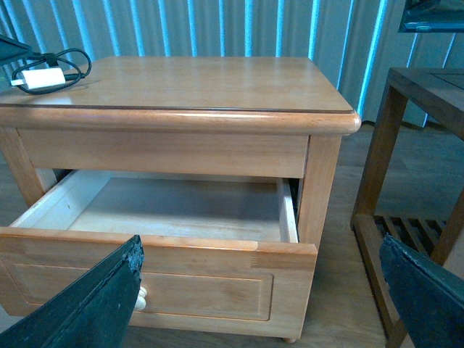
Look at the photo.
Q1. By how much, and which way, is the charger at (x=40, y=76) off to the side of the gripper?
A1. 26.2 cm left

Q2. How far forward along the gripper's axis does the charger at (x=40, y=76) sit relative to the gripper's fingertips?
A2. 31.5 cm

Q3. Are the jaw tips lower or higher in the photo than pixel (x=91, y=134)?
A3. lower

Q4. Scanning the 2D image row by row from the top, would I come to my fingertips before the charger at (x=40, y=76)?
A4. no

